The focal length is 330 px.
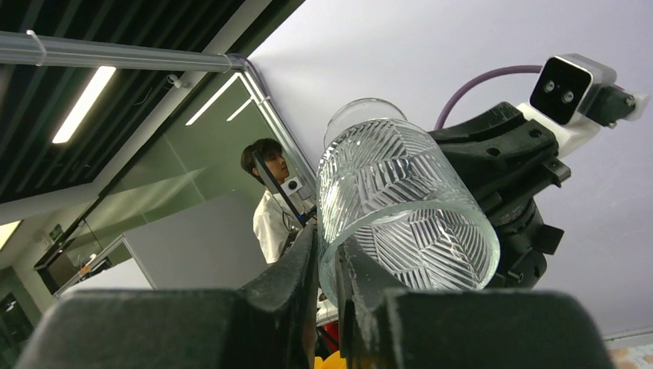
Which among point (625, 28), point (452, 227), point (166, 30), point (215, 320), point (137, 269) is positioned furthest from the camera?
point (166, 30)

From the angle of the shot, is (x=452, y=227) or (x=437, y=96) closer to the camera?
(x=452, y=227)

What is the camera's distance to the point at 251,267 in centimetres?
253.1

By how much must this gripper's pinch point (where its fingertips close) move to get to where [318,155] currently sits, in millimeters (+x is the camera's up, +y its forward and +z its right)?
(104, 722, -29)

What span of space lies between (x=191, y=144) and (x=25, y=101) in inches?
47.15

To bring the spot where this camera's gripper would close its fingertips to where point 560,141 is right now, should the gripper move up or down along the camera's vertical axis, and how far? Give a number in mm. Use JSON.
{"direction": "up", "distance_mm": 53}

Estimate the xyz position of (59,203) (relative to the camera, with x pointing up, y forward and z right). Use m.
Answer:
(-0.165, 3.613, -2.963)

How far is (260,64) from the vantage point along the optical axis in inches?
34.32

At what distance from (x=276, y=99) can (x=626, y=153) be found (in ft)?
2.467

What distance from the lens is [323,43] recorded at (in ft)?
2.566

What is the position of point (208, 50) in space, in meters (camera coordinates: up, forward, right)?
(1.091, 2.612, -0.958)

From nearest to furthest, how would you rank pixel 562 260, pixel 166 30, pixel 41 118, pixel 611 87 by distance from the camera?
pixel 611 87 → pixel 562 260 → pixel 166 30 → pixel 41 118

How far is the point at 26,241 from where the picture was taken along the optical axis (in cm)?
393.6

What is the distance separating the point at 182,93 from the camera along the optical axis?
2855 millimetres

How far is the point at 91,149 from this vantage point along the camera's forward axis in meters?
3.221

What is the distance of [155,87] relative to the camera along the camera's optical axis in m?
2.788

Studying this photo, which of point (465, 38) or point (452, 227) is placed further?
point (465, 38)

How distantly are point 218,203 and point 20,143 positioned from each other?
1.656 meters

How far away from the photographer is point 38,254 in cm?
399.8

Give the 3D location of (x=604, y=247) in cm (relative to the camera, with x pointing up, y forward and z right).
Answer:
(-11.7, 64.7, 54.0)

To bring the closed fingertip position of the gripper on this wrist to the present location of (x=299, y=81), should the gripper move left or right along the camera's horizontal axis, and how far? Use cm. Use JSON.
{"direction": "left", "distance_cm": 7.6}

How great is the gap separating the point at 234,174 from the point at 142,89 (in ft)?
3.378

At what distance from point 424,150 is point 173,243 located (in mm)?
2356

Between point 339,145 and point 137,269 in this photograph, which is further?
point 137,269

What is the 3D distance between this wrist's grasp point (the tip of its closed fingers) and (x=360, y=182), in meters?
0.031

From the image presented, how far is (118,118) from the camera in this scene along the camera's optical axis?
9.756 ft

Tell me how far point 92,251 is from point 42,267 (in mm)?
702
